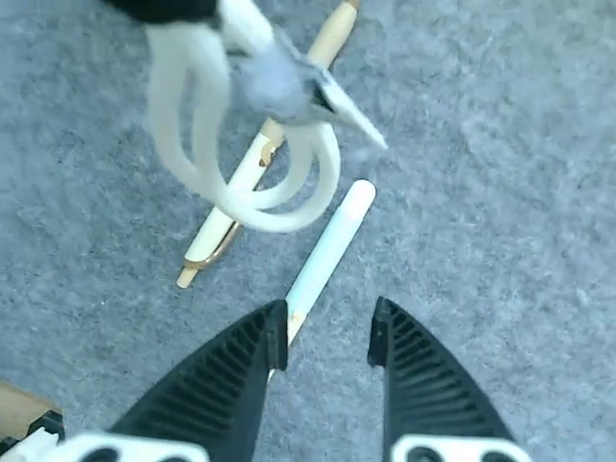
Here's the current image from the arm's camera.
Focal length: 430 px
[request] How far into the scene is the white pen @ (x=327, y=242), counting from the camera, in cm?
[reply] About 18.5 cm
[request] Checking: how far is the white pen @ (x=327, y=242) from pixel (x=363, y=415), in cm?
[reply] About 8.4 cm
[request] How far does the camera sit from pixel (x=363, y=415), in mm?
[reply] About 202 mm
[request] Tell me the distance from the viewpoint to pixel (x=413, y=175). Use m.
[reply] About 0.187 m
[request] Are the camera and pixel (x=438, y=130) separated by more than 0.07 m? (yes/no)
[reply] Yes
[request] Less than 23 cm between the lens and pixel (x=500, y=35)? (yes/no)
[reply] Yes
